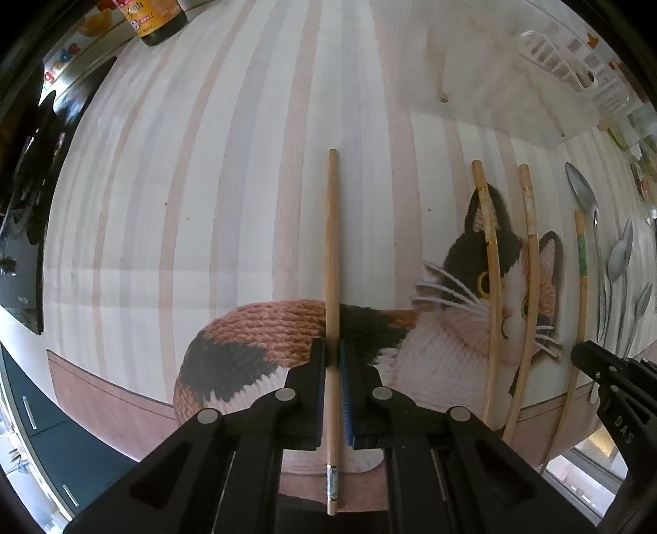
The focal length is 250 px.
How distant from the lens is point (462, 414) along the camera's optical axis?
0.198 ft

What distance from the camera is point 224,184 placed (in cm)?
13.2

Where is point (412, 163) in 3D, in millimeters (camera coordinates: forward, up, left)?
(130, 67, -48)

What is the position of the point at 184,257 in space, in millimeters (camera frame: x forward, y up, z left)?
(131, 13, 86)

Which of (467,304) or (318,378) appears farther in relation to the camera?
(467,304)

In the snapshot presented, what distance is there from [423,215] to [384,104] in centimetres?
7.9

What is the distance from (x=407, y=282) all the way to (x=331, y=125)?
103 mm

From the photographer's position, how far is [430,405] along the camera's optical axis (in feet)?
0.408

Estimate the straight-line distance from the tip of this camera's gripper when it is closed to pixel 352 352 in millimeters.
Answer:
29

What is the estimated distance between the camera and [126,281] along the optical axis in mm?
131

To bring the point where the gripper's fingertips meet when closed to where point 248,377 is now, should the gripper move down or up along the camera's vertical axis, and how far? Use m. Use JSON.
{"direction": "down", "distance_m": 0.020}

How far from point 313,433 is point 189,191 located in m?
0.147

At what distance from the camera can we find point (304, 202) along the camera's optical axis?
0.427 feet

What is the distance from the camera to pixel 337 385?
0.125m

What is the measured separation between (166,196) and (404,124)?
15.9 cm

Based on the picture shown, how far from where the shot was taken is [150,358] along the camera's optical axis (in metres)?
0.129

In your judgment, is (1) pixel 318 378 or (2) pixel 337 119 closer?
(1) pixel 318 378

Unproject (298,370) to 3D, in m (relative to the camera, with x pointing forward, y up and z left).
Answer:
(0.092, -0.035, 0.012)

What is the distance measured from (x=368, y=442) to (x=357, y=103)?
6.87 inches

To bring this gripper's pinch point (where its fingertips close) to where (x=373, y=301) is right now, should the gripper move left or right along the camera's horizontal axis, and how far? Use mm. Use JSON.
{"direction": "right", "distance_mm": 22}

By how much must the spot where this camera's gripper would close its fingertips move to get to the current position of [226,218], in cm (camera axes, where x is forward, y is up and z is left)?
(0.0, 6.9, 5.8)

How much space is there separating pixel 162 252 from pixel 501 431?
0.258 meters

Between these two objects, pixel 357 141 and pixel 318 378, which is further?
pixel 357 141

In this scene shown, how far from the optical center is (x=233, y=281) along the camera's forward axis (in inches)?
5.10

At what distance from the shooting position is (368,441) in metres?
0.063
